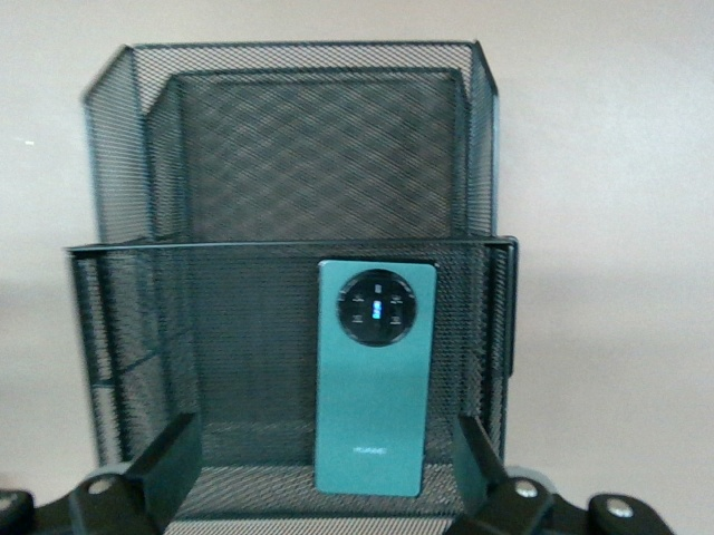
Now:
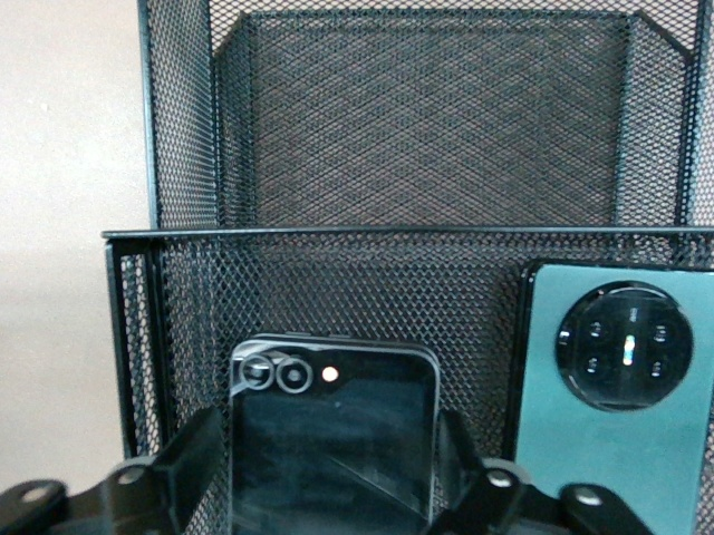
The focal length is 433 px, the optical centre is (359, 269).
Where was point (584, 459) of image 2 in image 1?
[357, 376]
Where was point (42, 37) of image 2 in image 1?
[28, 91]
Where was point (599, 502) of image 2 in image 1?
on the gripper
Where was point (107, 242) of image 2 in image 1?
[67, 253]
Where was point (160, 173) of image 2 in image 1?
[100, 204]
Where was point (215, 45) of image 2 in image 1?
[145, 108]
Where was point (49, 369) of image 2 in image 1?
[42, 336]
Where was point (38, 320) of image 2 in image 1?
[33, 300]
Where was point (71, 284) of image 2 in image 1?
[56, 273]
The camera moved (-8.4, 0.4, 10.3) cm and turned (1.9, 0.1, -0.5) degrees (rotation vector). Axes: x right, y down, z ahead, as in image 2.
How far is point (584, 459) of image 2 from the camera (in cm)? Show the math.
Same point in image 1: (357, 376)
Lens distortion: small
With the camera's turn undone = (357, 376) rotated by (-1.9, -0.1, 0.5) degrees = (355, 391)
Parallax in x = 355 - 584 = -229 px
Pixels from centre = 355 - 359 = -4 px
Depth = (focal length * move right - pixels from centre * move ahead) / parallax = (433 * (-8.4) - (-4) * 10.3) / (-229) = (-3637.2 - (-41.2)) / (-229) = -3596 / (-229) = 15.7 cm
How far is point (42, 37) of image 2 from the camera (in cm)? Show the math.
Same point in image 1: (28, 91)
Lens distortion: small
With the camera's turn undone = (28, 91) rotated by (-1.9, -0.1, 0.5) degrees = (33, 105)
Parallax in y = 105 - 37 = 68 px
Pixels from centre = 105 - 269 = -164 px
Depth = (focal length * move down - pixels from centre * move ahead) / parallax = (433 * 0.4 - (-164) * 10.3) / 68 = (173.2 - (-1689.2)) / 68 = 1862.4 / 68 = 27.4 cm
